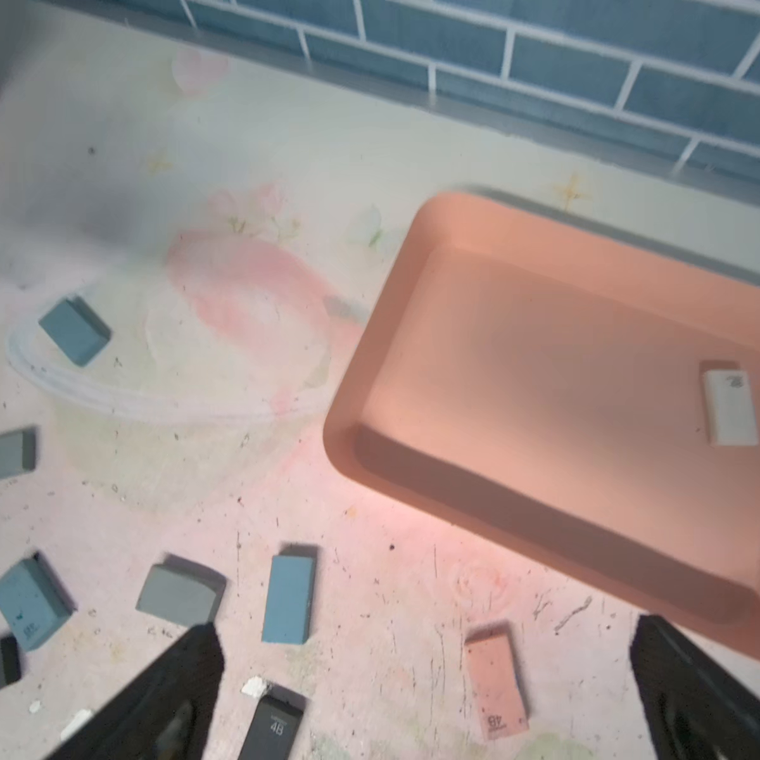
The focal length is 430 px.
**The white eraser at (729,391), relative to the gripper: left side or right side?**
Right, judging by the image.

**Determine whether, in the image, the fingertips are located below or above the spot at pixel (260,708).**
The fingertips appear above the spot at pixel (260,708) in the image.

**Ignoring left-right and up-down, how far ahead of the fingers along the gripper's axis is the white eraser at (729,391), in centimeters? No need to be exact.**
19 centimeters forward.

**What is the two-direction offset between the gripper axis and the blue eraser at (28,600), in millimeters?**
The in-plane displacement from the gripper axis to the blue eraser at (28,600) amounts to 234 millimeters left and 131 millimeters down.

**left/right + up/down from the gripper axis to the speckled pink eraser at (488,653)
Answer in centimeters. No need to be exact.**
To center the speckled pink eraser at (488,653) on the tool axis, the gripper moves 4 centimeters right and 14 centimeters down.

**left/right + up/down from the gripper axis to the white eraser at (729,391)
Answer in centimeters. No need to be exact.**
The in-plane displacement from the gripper axis to the white eraser at (729,391) amounts to 20 centimeters right and 4 centimeters down.

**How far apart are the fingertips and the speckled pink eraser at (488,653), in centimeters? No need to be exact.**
The speckled pink eraser at (488,653) is 17 centimeters away.

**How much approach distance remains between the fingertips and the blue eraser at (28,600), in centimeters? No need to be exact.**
The blue eraser at (28,600): 11 centimeters.

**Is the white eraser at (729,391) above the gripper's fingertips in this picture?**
Yes.

